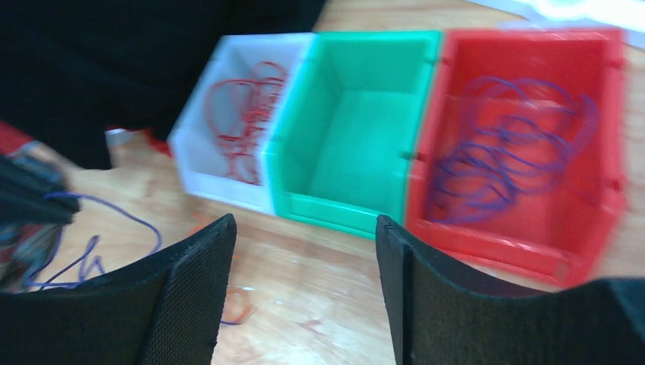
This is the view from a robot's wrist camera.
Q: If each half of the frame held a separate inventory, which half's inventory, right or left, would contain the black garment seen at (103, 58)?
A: left
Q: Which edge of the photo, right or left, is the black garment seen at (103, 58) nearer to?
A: left
